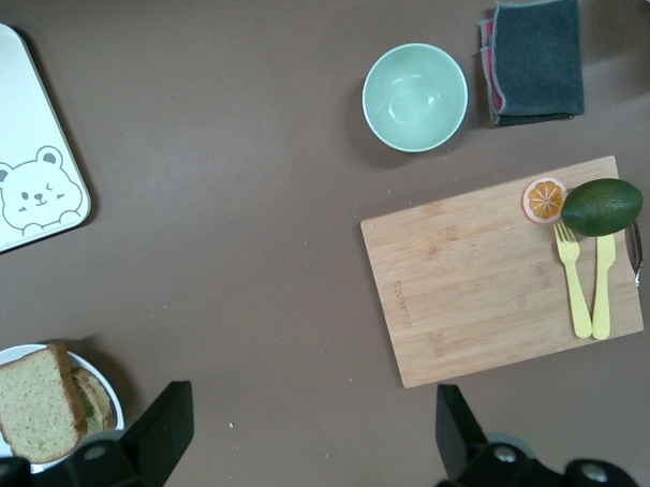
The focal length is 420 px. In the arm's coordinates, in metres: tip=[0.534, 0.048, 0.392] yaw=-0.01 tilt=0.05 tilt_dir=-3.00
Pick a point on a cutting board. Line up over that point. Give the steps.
Cutting board: pixel (470, 274)
Where the gripper would land: (348, 251)
Gap right in the picture ≈ 0.158 m
Gap up in the picture ≈ -0.029 m
Picture right, in the arm's axes = (cos(yaw), sin(yaw)) = (cos(-0.01), sin(-0.01)) = (1.000, -0.010)
Picture up, in the arm's axes = (-sin(yaw), cos(yaw)) = (0.010, 1.000)
Move = gap right * picture right + gap up * picture up = 0.158 * (1.000, -0.010) + (-0.029) * (0.010, 1.000) = (0.158, -0.031) m
Target = tip + move = (0.534, 0.048) + (0.158, -0.031) = (0.692, 0.017) m
Length of the move = sqrt(0.158^2 + (-0.031)^2) = 0.161 m
Already lined up (within 0.02 m)? 0.161 >= 0.02, so no
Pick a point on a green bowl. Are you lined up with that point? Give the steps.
Green bowl: pixel (415, 86)
Where the gripper would land: (348, 251)
Gap right in the picture ≈ 0.085 m
Gap up in the picture ≈ 0.205 m
Picture right, in the arm's axes = (cos(yaw), sin(yaw)) = (cos(-0.01), sin(-0.01)) = (1.000, -0.010)
Picture up, in the arm's axes = (-sin(yaw), cos(yaw)) = (0.010, 1.000)
Move = gap right * picture right + gap up * picture up = 0.085 * (1.000, -0.010) + 0.205 * (0.010, 1.000) = (0.087, 0.204) m
Target = tip + move = (0.534, 0.048) + (0.087, 0.204) = (0.621, 0.252) m
Length of the move = sqrt(0.087^2 + 0.204^2) = 0.222 m
Lined up (within 0.02 m)? 0.222 >= 0.02, so no
